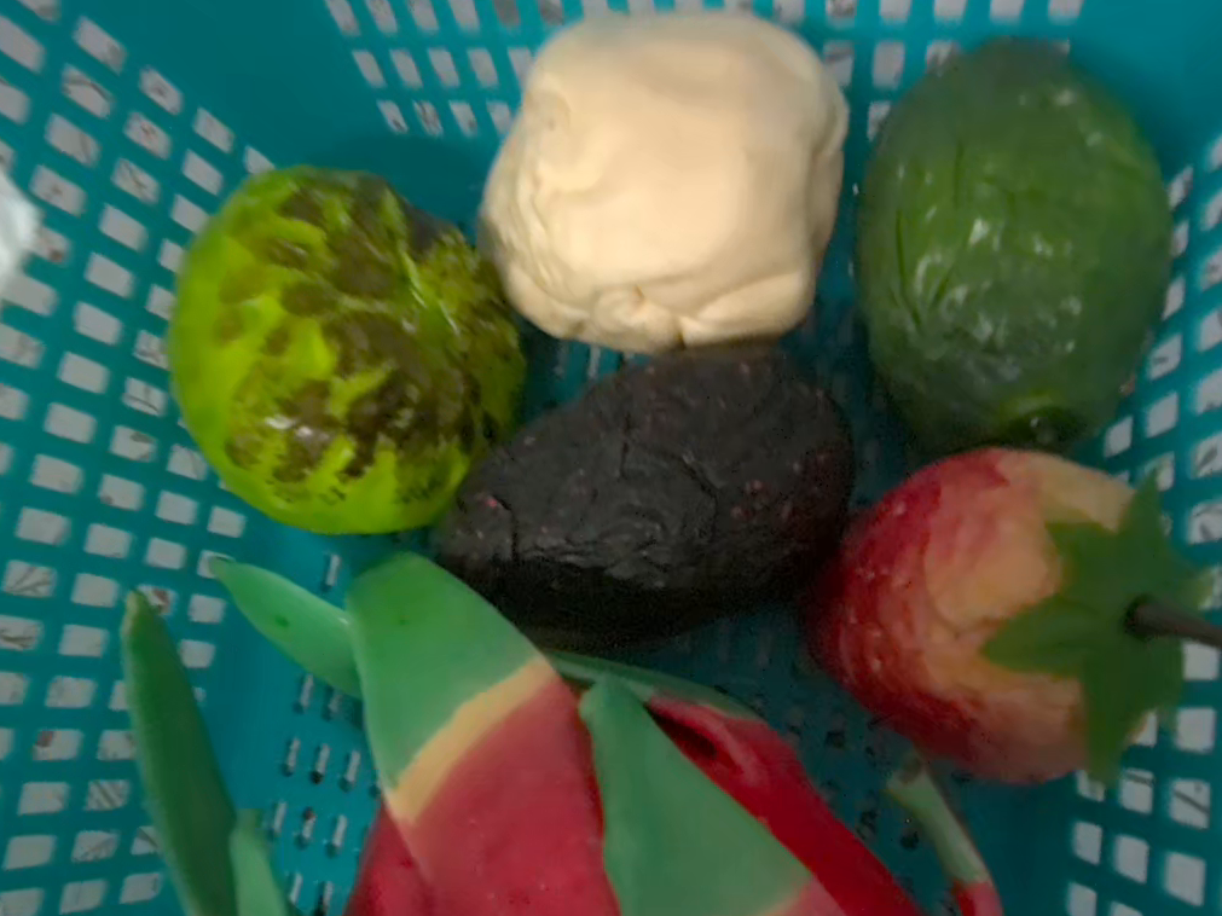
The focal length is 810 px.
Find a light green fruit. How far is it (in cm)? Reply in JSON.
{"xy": [347, 332], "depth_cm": 15.6}
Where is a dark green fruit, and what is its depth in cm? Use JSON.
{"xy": [1017, 226], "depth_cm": 13.8}
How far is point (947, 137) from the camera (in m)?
0.143
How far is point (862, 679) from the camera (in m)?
0.143
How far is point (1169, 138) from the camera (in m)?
0.154
